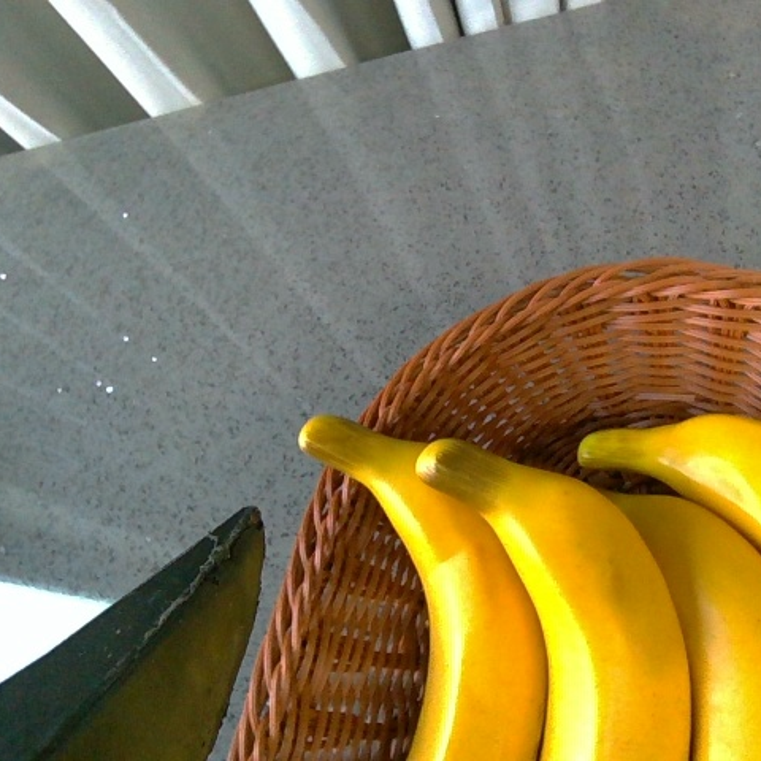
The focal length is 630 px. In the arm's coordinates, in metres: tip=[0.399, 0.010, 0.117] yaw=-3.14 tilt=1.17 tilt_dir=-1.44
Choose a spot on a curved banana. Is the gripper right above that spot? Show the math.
Curved banana: at (747, 468)
Spot straight below the gripper: (593, 664)
Offset right in the picture ~ 0.054 m
Offset up in the picture ~ 0.058 m
Picture right, in the arm's axes = (cos(yaw), sin(yaw)) = (cos(-3.14), sin(-3.14)) = (-1.000, -0.002)
Picture up, in the arm's axes = (-sin(yaw), cos(yaw)) = (0.002, -1.000)
Move = offset right * picture right + offset up * picture up = 0.054 * (-1.000, -0.002) + 0.058 * (0.002, -1.000) = (-0.054, -0.058) m
Target = tip + move = (0.399, 0.010) + (-0.054, -0.058) = (0.345, -0.048) m
Length of the move = sqrt((-0.054)**2 + (-0.058)**2) = 0.079 m
Lined up (within 0.02 m)? 0.079 >= 0.02, so no
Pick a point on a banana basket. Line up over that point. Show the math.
Banana basket: at (649, 341)
Spot straight below the gripper: (593, 664)
Offset right in the picture ~ 0.031 m
Offset up in the picture ~ 0.114 m
Picture right, in the arm's axes = (cos(yaw), sin(yaw)) = (cos(-3.14), sin(-3.14)) = (-1.000, -0.002)
Picture up, in the arm's axes = (-sin(yaw), cos(yaw)) = (0.002, -1.000)
Move = offset right * picture right + offset up * picture up = 0.031 * (-1.000, -0.002) + 0.114 * (0.002, -1.000) = (-0.031, -0.114) m
Target = tip + move = (0.399, 0.010) + (-0.031, -0.114) = (0.368, -0.104) m
Length of the move = sqrt((-0.031)**2 + (-0.114)**2) = 0.118 m
Lined up before the move (within 0.02 m)? 0.118 >= 0.02, so no
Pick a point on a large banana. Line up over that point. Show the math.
Large banana: at (482, 709)
Spot straight below the gripper: (593, 664)
Offset right in the picture ~ -0.036 m
Offset up in the picture ~ -0.009 m
Picture right, in the arm's axes = (cos(yaw), sin(yaw)) = (cos(-3.14), sin(-3.14)) = (-1.000, -0.002)
Picture up, in the arm's axes = (-sin(yaw), cos(yaw)) = (0.002, -1.000)
Move = offset right * picture right + offset up * picture up = -0.036 * (-1.000, -0.002) + (-0.009) * (0.002, -1.000) = (0.036, 0.009) m
Target = tip + move = (0.399, 0.010) + (0.036, 0.009) = (0.435, 0.019) m
Length of the move = sqrt(0.036**2 + 0.009**2) = 0.037 m
Lined up before the move (within 0.02 m)? 0.037 >= 0.02, so no
